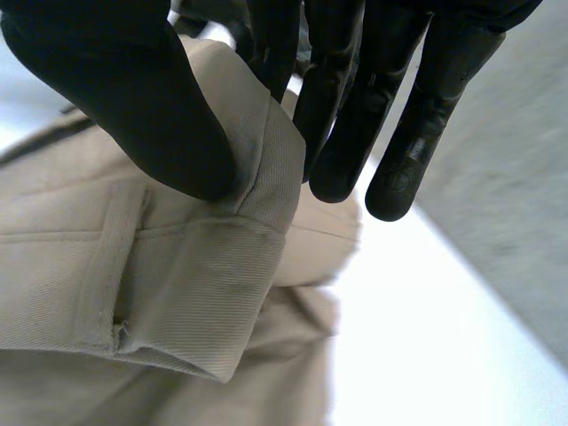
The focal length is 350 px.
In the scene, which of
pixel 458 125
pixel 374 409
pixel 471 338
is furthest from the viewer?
pixel 458 125

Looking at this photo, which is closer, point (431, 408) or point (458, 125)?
point (431, 408)

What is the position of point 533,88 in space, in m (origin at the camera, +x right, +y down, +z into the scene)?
(0.437, -0.211, 0.598)

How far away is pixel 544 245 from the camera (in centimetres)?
61.0

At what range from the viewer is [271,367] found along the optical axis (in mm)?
288

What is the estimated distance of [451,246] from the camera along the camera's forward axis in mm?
698

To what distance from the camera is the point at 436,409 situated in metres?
0.356

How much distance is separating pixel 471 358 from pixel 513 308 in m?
0.266

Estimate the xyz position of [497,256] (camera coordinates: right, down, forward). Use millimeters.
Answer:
(411, 87, 659)

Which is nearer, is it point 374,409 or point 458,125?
point 374,409

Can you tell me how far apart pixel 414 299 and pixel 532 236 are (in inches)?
12.10

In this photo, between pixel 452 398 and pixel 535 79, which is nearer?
pixel 452 398

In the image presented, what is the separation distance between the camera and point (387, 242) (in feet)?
1.839

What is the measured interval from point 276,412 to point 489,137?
2.043 feet

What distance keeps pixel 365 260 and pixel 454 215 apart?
327 mm

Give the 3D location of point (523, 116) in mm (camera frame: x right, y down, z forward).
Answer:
(429, -165, 612)

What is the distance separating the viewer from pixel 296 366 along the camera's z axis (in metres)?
0.303

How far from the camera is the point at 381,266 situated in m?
0.498

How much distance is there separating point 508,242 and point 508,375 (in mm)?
261

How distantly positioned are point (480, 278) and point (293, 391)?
1.763 feet

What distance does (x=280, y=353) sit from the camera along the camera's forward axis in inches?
11.95

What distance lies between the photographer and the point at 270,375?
28.3 centimetres

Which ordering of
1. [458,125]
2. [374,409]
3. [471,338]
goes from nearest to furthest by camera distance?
[374,409]
[471,338]
[458,125]
